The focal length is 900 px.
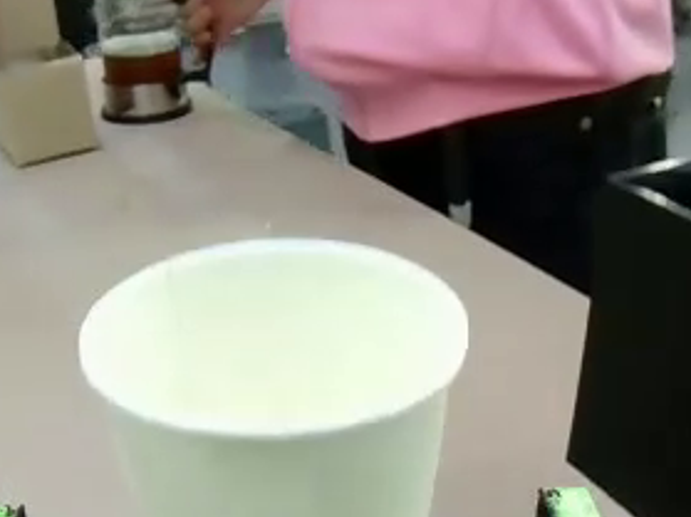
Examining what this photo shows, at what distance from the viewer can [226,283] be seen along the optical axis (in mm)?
233

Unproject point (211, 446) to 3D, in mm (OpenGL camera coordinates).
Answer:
(-25, -36, -168)

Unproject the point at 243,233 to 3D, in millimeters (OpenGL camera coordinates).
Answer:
(-74, 18, -656)

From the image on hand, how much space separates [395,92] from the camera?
0.740 m

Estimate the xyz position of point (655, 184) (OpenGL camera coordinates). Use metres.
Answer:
(0.131, 0.032, -0.367)

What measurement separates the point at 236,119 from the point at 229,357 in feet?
2.300

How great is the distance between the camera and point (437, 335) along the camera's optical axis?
209 mm

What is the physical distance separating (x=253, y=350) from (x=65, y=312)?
1.130 feet

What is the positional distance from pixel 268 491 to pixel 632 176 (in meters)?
0.240

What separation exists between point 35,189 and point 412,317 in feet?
1.987

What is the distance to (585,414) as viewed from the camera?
39.3 cm

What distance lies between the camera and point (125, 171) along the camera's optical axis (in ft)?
2.557

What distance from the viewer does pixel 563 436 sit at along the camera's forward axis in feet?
1.419

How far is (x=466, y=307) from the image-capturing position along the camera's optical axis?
55.4 centimetres

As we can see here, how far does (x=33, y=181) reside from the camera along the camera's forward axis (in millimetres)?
767

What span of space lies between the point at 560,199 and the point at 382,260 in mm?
532

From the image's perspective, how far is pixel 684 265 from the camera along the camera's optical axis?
1.058 feet
